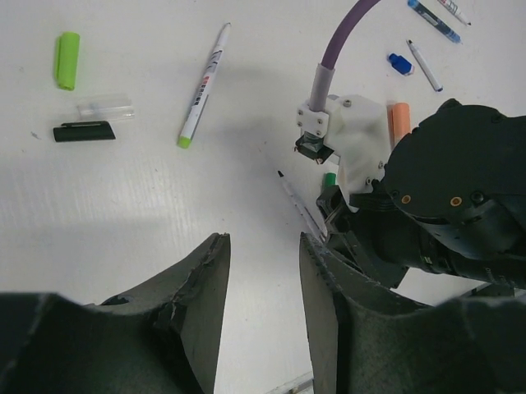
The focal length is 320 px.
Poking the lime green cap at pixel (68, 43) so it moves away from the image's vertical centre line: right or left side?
Right.
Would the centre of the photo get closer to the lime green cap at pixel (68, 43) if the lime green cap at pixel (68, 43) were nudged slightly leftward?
No.
